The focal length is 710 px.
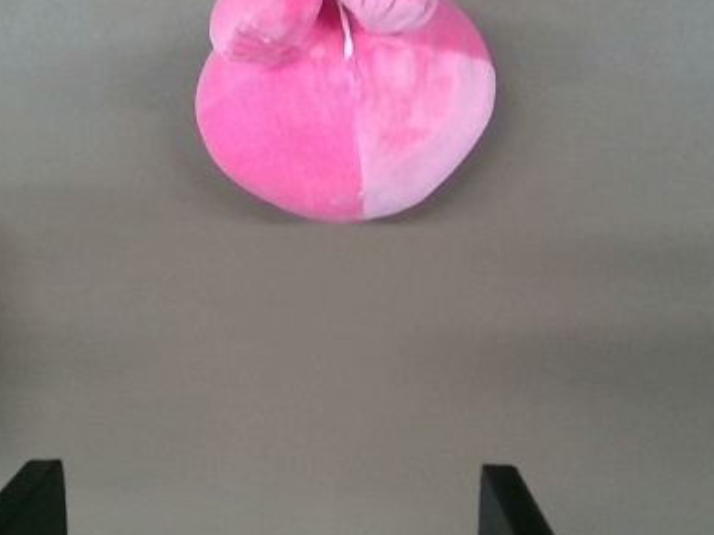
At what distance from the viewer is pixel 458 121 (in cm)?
40.6

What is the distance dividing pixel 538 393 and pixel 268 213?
0.826 feet

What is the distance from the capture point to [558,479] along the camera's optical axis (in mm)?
580

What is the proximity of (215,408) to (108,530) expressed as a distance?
15.1 cm

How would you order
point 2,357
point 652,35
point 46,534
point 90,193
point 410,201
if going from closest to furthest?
point 46,534 → point 410,201 → point 652,35 → point 90,193 → point 2,357

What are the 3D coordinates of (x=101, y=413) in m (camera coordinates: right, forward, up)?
(-0.210, 0.575, -0.120)

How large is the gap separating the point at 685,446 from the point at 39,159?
0.549 m

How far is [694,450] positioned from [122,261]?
1.547 ft

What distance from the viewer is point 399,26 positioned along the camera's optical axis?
13.41 inches

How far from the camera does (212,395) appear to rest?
0.568m

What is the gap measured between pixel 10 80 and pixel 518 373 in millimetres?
445

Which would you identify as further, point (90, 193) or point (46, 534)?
point (90, 193)

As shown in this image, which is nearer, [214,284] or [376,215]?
[376,215]

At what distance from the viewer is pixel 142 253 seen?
1.767ft

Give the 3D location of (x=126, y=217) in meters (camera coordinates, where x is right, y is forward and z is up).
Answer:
(-0.177, 0.532, 0.039)

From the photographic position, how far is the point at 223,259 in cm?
53.9

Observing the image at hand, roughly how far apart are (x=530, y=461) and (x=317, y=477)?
0.563 ft

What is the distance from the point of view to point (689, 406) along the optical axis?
0.561 meters

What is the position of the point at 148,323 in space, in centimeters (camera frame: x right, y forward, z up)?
(-16.5, 55.3, -4.4)

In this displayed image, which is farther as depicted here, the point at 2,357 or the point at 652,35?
the point at 2,357

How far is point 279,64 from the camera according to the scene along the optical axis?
0.363m

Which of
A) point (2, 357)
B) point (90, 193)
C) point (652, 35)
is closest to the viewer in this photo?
point (652, 35)

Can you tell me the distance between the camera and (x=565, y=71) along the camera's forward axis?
498mm
